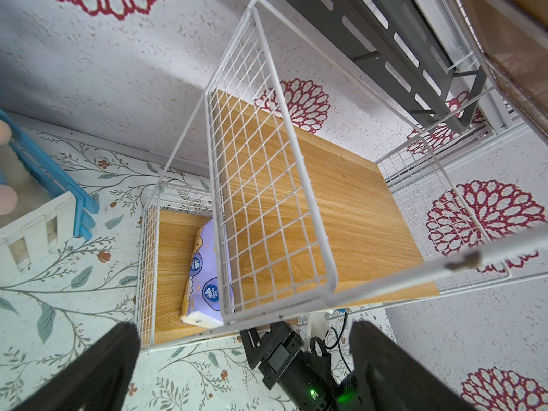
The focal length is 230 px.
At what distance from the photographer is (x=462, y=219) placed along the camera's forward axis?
0.652m

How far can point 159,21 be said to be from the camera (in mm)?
279

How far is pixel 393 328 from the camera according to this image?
2.374 feet

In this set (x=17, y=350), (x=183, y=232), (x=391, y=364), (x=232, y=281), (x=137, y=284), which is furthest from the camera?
(x=183, y=232)

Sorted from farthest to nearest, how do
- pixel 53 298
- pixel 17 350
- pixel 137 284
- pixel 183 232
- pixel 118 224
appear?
pixel 183 232
pixel 118 224
pixel 137 284
pixel 53 298
pixel 17 350

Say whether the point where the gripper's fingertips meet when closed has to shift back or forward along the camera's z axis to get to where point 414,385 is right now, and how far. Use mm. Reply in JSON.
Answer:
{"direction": "back", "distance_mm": 28}

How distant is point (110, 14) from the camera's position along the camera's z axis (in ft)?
0.853

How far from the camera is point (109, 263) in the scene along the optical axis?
0.976 feet

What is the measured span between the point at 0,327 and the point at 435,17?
60.6cm

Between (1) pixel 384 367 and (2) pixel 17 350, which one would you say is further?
(2) pixel 17 350

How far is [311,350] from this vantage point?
0.318 metres

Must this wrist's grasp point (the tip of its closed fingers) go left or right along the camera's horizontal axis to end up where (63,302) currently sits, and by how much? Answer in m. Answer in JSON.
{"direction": "left", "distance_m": 0.242}

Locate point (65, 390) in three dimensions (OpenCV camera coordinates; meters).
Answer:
(-0.056, 0.047, 0.057)

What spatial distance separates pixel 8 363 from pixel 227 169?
0.292m

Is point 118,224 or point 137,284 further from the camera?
point 118,224

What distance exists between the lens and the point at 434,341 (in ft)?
2.128

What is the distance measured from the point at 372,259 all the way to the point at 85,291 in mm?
340

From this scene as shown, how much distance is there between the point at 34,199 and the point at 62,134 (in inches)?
6.21

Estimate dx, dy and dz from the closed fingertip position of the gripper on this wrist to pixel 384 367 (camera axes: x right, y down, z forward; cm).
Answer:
(4.6, -0.1, -1.6)

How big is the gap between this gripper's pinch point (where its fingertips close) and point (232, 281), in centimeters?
4.2

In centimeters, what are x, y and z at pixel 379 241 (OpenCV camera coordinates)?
(11.5, 3.7, 27.0)

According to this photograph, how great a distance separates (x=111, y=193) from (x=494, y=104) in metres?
0.751

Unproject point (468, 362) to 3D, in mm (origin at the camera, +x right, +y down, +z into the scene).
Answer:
(453, 345, 597)

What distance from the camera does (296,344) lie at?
0.296m

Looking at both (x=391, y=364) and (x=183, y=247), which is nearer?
(x=391, y=364)

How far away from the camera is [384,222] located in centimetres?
30.1

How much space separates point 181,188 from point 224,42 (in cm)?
24.1
